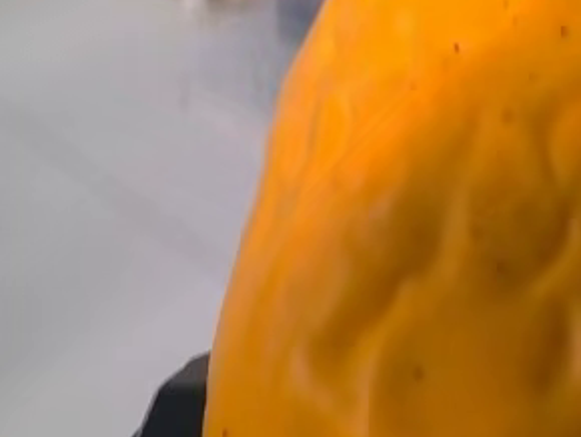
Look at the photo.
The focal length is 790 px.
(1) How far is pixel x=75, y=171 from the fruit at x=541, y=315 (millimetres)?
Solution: 391 mm
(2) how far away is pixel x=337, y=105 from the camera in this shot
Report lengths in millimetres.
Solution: That's 62 mm.
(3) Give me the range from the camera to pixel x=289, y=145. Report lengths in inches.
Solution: Somewhere near 2.6 in.
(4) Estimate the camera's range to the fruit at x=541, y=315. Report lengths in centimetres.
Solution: Maybe 5.2 cm.
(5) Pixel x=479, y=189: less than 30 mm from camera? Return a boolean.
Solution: false
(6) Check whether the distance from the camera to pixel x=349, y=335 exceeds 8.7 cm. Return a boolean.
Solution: false
